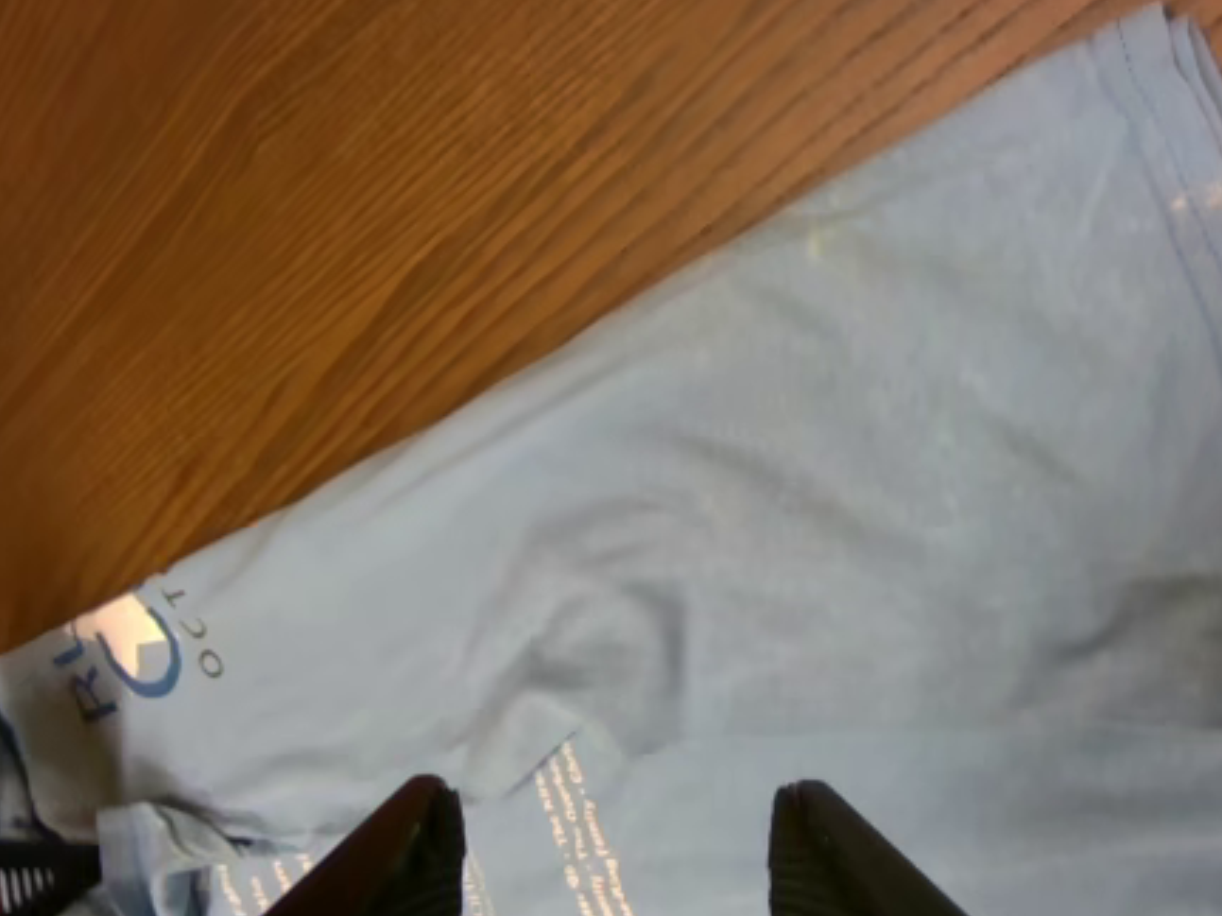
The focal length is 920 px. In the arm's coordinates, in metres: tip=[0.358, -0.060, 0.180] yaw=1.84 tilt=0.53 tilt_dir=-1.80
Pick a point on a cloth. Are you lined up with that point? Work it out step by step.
Cloth: pixel (908, 531)
Going straight down, the gripper lands at: (923, 507)
Error right in the picture ≈ -0.003 m
Error up in the picture ≈ -0.007 m
Picture right, in the arm's axes = (cos(yaw), sin(yaw)) = (cos(1.84), sin(1.84)) = (-0.266, 0.964)
Picture up, in the arm's axes = (-sin(yaw), cos(yaw)) = (-0.964, -0.266)
Move = error right × picture right + error up × picture up = -0.003 × (-0.266, 0.964) + (-0.007) × (-0.964, -0.266) = (0.008, -0.001) m
New position = tip + move = (0.358, -0.060) + (0.008, -0.001) = (0.366, -0.061) m
Length of the move = √(0.008² + (-0.001)²) = 0.008 m
Lined up (within 0.02 m)? 0.008 < 0.02, so yes
